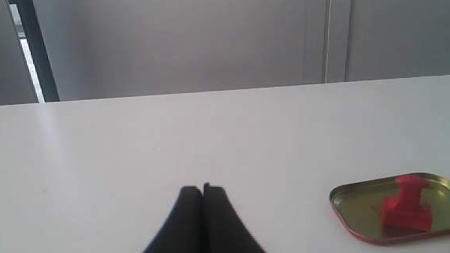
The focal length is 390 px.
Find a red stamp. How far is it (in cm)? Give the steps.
Pixel: (407, 205)
Edge pixels: (406, 229), (409, 174)
Apparent size = sqrt((409 - 406)^2 + (229 - 174)^2) = 55 px
True size: about 5.5 cm
Distance from the camera = focal length * true size / apparent size = 390 * 5.5 / 55 = 39.0 cm
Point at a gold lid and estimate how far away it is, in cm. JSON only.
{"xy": [355, 211], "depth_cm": 39.8}
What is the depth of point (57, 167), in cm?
53.3
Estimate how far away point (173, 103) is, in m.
0.721
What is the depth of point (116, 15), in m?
0.876
